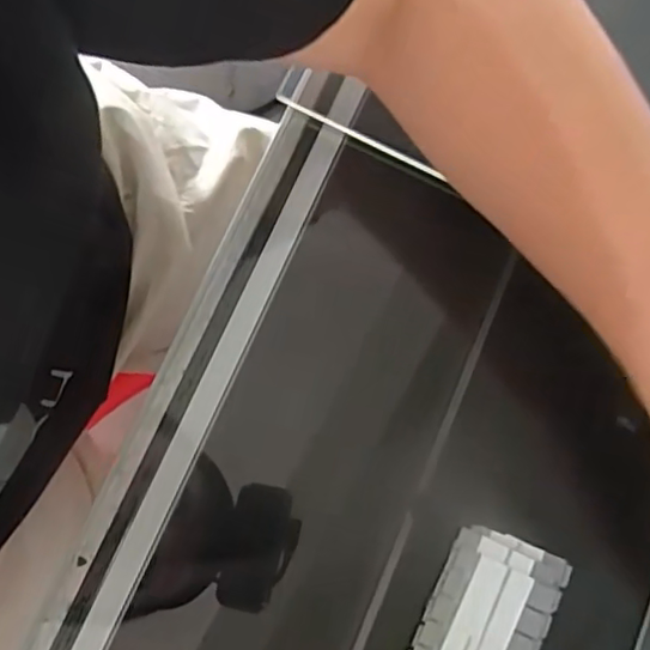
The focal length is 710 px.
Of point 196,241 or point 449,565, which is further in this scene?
point 196,241

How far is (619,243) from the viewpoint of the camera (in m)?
0.249

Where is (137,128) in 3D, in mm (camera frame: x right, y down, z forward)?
(-127, -128, 463)

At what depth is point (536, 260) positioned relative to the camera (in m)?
0.283

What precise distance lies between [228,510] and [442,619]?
13.81 inches

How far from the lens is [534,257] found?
0.929 ft

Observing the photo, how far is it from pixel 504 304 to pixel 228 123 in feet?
0.833

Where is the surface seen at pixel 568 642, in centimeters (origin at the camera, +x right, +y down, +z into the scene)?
(11.7, 15.8, 35.5)

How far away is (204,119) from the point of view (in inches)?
20.34

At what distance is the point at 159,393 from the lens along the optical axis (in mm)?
297

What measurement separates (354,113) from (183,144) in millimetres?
212

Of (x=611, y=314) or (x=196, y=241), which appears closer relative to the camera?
(x=611, y=314)

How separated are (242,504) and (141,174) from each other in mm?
292

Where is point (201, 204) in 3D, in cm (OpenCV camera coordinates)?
(-8.8, -8.2, 48.5)

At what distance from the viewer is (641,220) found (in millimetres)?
244

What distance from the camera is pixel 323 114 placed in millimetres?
326

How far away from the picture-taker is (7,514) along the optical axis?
40.5cm

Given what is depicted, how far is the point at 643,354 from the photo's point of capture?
10.17 inches

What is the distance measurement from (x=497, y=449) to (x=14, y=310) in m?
0.264

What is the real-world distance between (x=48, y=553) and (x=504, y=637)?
33.8 centimetres
